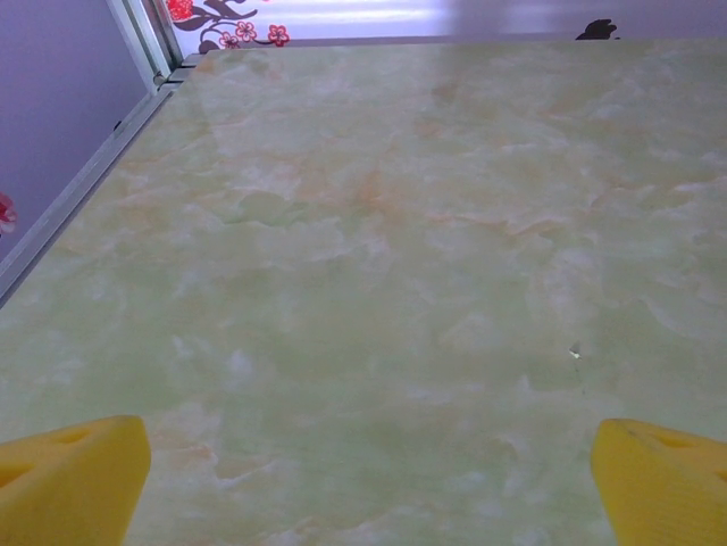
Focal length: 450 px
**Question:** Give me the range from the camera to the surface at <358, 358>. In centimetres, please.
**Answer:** About 18.7 cm.

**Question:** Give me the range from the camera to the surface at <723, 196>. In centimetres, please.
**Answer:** About 23.0 cm.

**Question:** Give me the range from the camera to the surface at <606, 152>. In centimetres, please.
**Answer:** About 26.2 cm.

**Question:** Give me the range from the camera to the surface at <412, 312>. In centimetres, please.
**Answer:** About 19.9 cm.

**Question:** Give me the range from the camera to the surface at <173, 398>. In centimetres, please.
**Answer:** About 18.2 cm.

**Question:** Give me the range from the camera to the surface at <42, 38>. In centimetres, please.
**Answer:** About 32.6 cm.

